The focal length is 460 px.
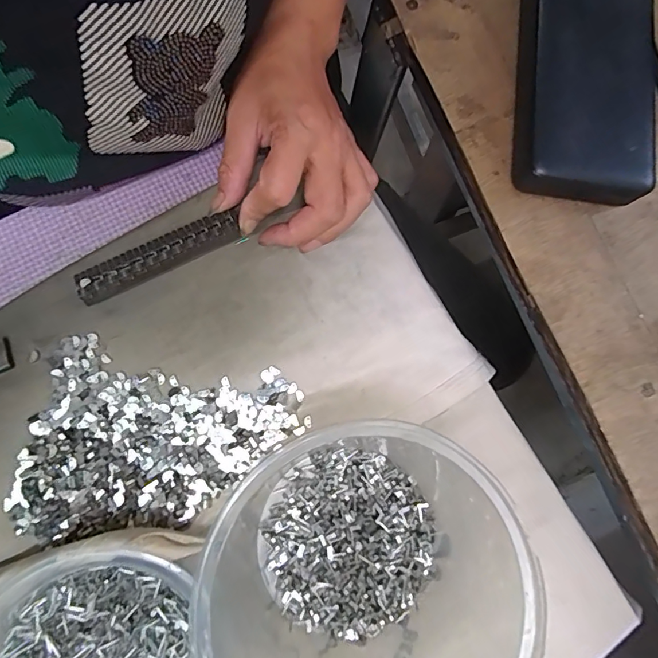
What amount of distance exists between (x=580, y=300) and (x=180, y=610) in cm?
26.3

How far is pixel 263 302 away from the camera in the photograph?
273 mm

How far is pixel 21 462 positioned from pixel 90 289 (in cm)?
9.6

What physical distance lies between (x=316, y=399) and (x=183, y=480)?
83 mm

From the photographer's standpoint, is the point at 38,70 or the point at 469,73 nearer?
the point at 38,70

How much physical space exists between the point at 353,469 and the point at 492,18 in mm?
295

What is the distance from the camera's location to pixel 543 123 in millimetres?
249

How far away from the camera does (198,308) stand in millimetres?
269

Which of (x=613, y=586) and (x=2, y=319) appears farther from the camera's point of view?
(x=613, y=586)

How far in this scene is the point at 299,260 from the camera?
276 millimetres

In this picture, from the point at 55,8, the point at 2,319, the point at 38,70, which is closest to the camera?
the point at 55,8

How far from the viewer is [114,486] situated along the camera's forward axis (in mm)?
247

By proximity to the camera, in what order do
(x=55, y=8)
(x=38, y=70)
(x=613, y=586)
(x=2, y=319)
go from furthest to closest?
(x=613, y=586)
(x=2, y=319)
(x=38, y=70)
(x=55, y=8)

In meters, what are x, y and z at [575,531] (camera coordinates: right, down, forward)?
(0.145, 0.118, 0.285)

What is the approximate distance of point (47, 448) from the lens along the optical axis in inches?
9.72

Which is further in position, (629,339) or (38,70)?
(629,339)

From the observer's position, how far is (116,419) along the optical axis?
0.255 meters

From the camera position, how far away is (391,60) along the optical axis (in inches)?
11.85

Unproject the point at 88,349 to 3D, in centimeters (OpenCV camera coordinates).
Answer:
(-13.7, 1.0, 26.0)

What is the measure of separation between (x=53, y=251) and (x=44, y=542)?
158 mm

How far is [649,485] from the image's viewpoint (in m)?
0.254

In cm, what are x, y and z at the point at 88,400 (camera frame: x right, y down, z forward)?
(-13.3, 3.8, 25.5)
